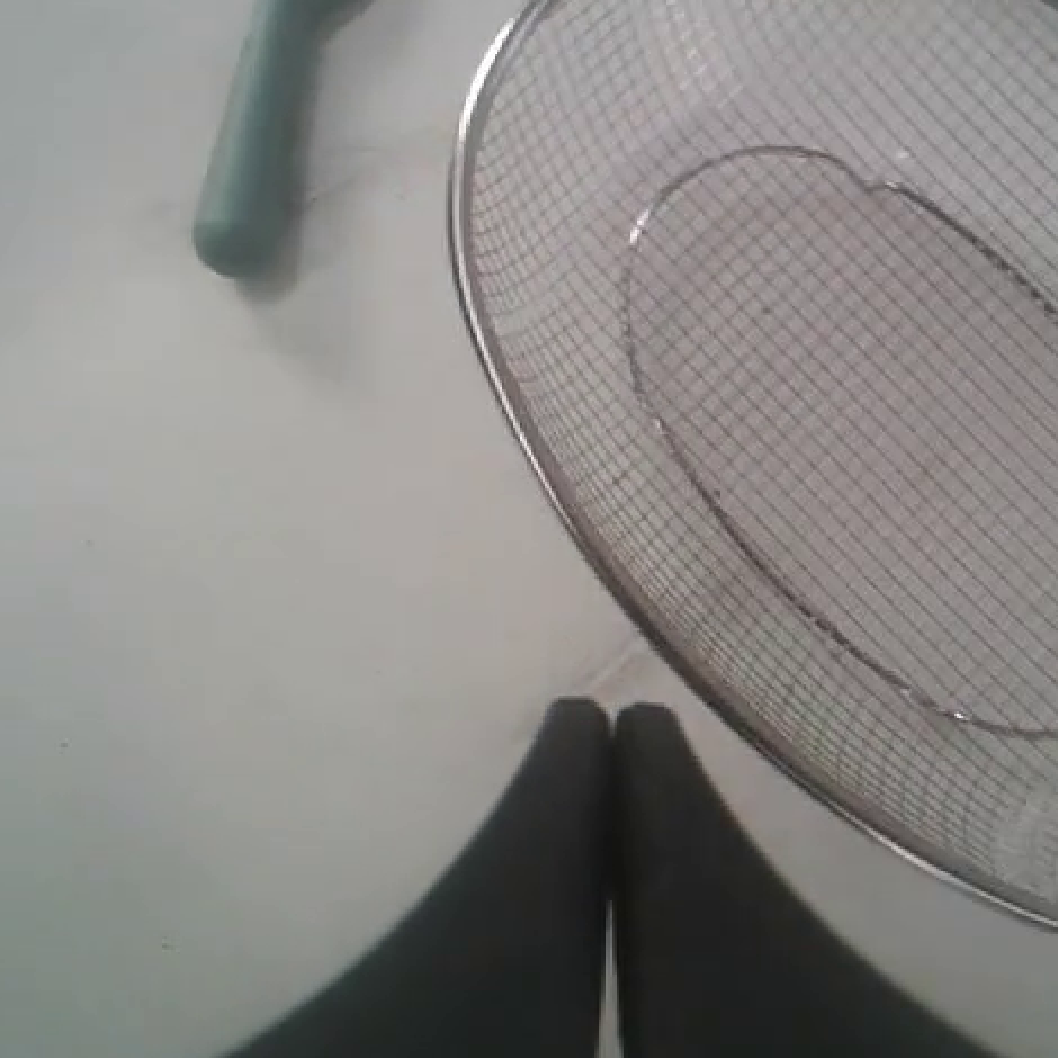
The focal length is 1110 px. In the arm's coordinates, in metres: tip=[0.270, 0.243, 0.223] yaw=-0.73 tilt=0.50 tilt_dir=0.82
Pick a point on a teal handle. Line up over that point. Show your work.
Teal handle: at (248, 201)
Spot straight below the gripper: (590, 708)
Error right in the picture ≈ -0.106 m
Error up in the picture ≈ 0.147 m
Picture right, in the arm's axes = (cos(yaw), sin(yaw)) = (cos(-0.73), sin(-0.73)) = (0.745, -0.667)
Picture up, in the arm's axes = (-sin(yaw), cos(yaw)) = (0.667, 0.745)
Move = error right · picture right + error up · picture up = -0.106 · (0.745, -0.667) + 0.147 · (0.667, 0.745) = (0.019, 0.180) m
New position = tip + move = (0.270, 0.243) + (0.019, 0.180) = (0.289, 0.423) m
Length of the move = √(0.019² + 0.180²) = 0.181 m
Lined up before the move (within 0.02 m)? 0.181 ≥ 0.02, so no
